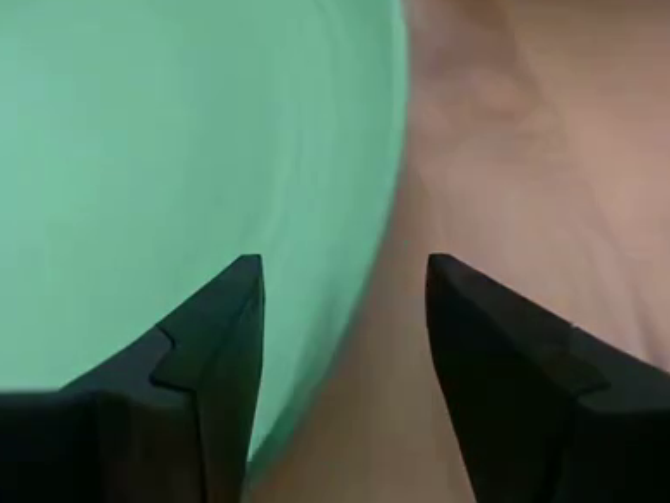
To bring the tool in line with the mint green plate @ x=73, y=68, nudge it left.
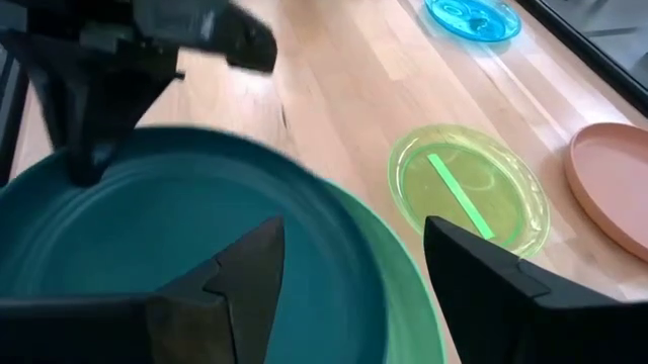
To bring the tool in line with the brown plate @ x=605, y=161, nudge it right.
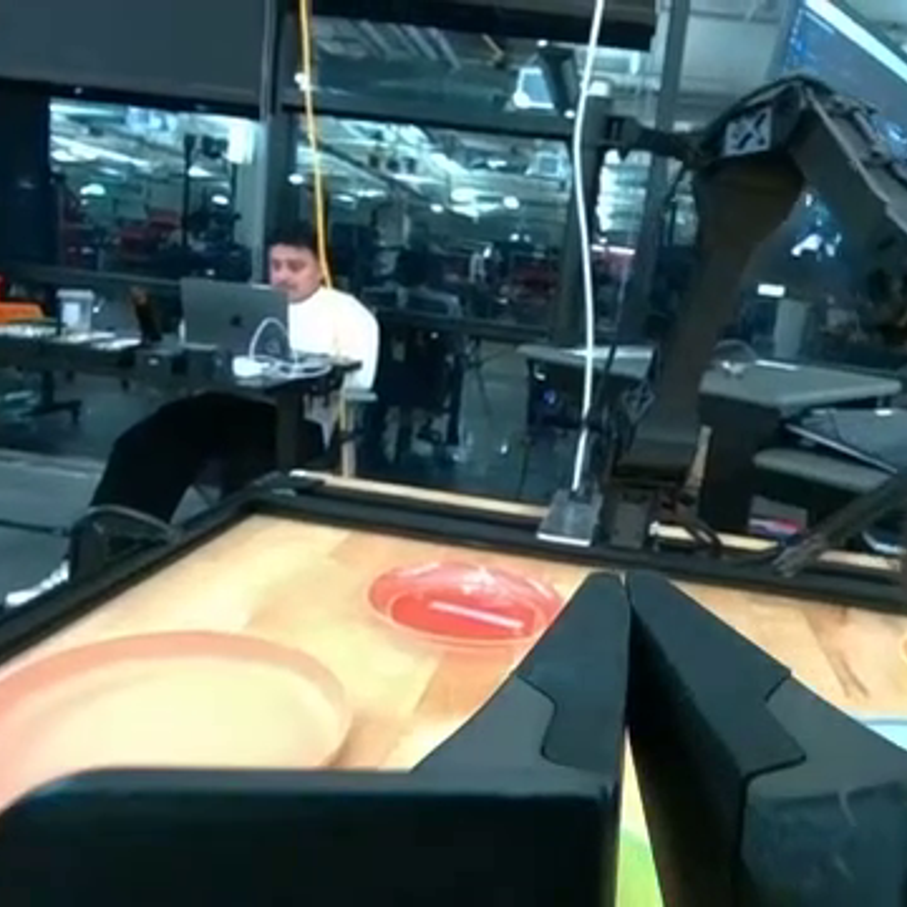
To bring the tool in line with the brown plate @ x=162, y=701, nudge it left.
